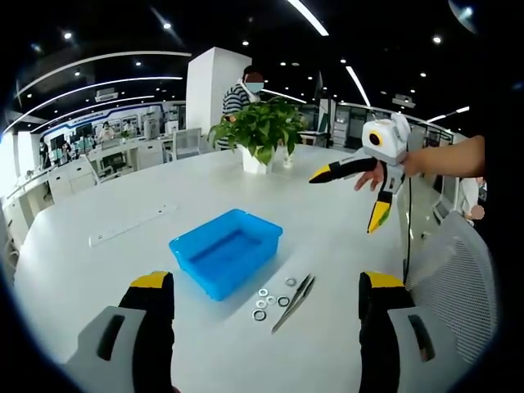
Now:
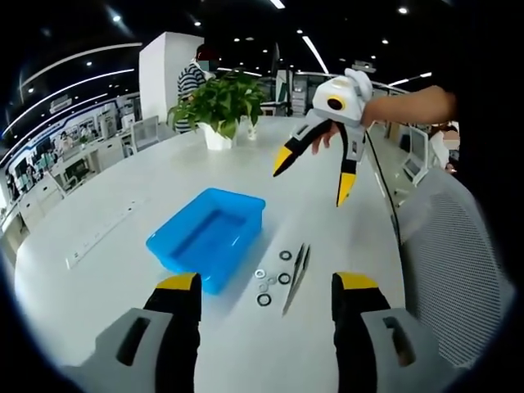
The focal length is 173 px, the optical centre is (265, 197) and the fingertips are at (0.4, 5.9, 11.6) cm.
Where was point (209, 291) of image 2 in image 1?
[214, 297]
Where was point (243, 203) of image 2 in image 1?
[263, 227]
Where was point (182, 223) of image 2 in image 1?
[206, 235]
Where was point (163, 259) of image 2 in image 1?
[181, 261]
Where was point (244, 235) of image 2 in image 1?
[257, 256]
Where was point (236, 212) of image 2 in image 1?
[255, 234]
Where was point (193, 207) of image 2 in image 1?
[218, 222]
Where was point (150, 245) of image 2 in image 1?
[172, 247]
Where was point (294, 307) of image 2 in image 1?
[285, 327]
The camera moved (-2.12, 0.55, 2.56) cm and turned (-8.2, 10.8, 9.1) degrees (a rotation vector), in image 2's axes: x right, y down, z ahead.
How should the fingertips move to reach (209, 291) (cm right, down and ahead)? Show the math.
Match in image 1: (214, 297)
Lens distortion: too large to triangulate
Depth by eye ≈ 18.3 cm
Right of the camera ≈ -6.9 cm
Down from the camera ≈ 11.6 cm
From the fingertips = (right, down, depth) − fingertips = (-6.9, 11.6, 18.3) − (0.4, 5.9, 11.6) = (-7.3, 5.7, 6.7) cm
Is that point where the fingertips would close? no
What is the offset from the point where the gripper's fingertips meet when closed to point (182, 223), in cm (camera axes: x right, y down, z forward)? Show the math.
Match in image 1: (206, 235)
Lens distortion: small
Without the rotation = (206, 235) rotated by (8.2, -10.8, -9.1) degrees = (174, 224)
Disparity in x = 174 − 182 = -8 px, too small to triangulate
Depth by eye ≈ 26.4 cm
Right of the camera ≈ -13.8 cm
Down from the camera ≈ 4.5 cm
From the fingertips = (right, down, depth) − fingertips = (-13.8, 4.5, 26.4) − (0.4, 5.9, 11.6) = (-14.2, -1.4, 14.8) cm
Is that point where the fingertips would close? no
